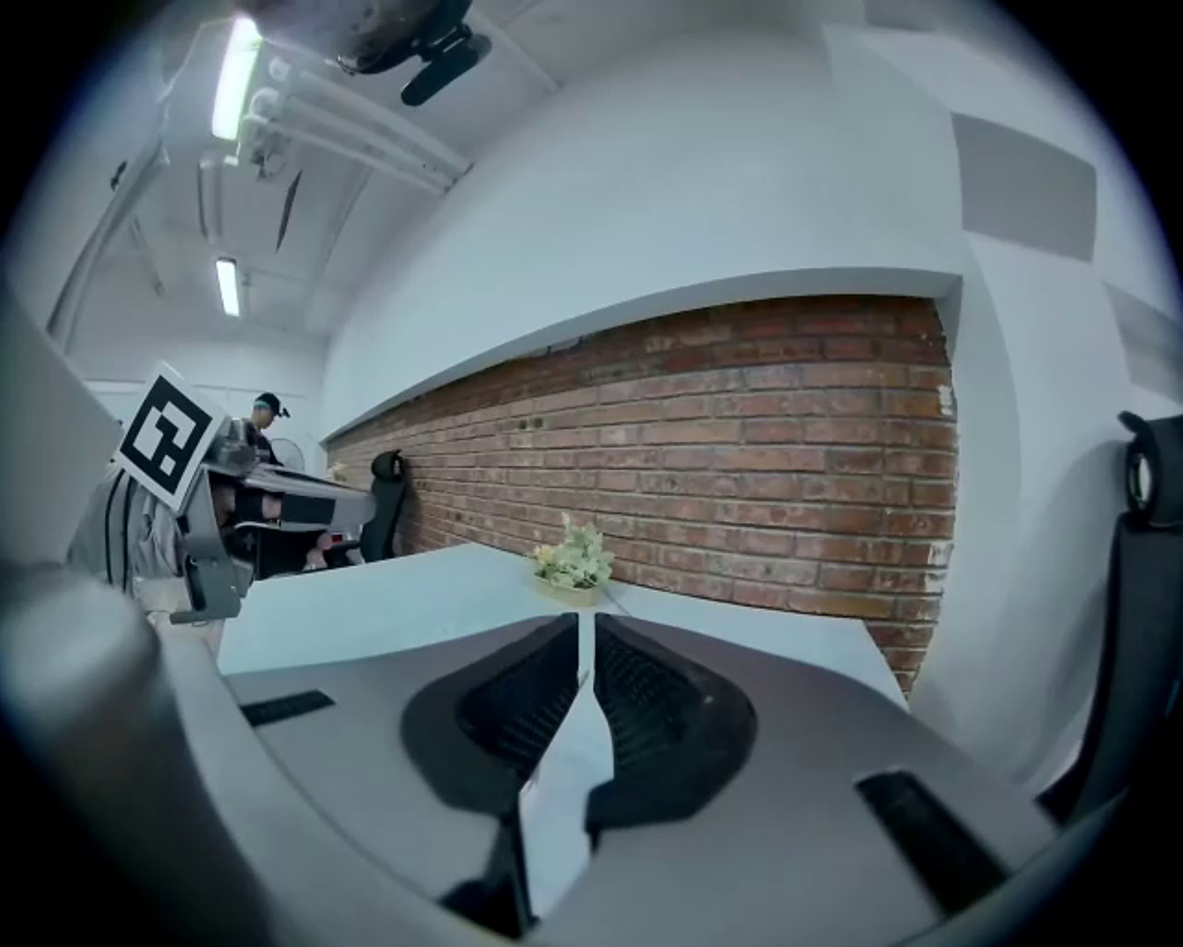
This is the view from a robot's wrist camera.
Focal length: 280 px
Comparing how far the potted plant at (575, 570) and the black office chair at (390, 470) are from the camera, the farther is the black office chair.
